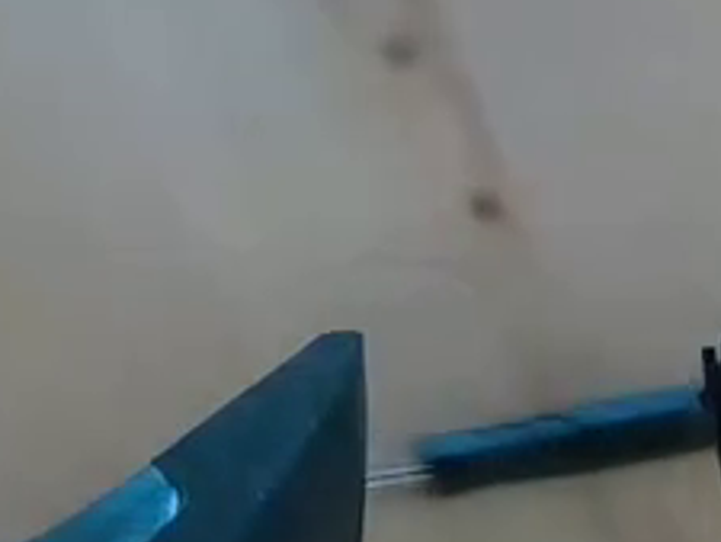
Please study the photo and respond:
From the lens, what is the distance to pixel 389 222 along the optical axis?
15.4 cm

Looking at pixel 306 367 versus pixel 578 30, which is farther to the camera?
pixel 578 30

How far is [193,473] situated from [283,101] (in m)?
0.090

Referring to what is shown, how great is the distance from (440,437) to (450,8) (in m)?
0.064

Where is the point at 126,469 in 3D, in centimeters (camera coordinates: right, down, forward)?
(-3.2, 2.8, 15.2)

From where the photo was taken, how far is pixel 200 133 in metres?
0.155

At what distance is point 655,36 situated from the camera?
157 mm

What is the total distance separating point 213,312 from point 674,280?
0.068 metres

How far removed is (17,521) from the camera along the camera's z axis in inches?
5.94

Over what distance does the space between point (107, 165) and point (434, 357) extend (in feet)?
0.181

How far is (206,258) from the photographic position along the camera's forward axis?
6.05 inches

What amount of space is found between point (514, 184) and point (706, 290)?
0.109 feet

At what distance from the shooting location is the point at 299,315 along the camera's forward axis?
15.3 cm

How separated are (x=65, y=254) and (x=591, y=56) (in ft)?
0.274

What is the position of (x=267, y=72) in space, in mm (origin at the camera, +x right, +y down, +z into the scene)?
(-14, -30, 156)

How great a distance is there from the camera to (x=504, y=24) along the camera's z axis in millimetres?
156

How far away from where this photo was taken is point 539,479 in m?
0.152

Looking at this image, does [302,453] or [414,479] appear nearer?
[302,453]

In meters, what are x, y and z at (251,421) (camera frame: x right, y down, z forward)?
(-0.008, 0.012, 0.083)

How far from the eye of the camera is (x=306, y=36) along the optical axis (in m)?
0.156

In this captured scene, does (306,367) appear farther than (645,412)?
No
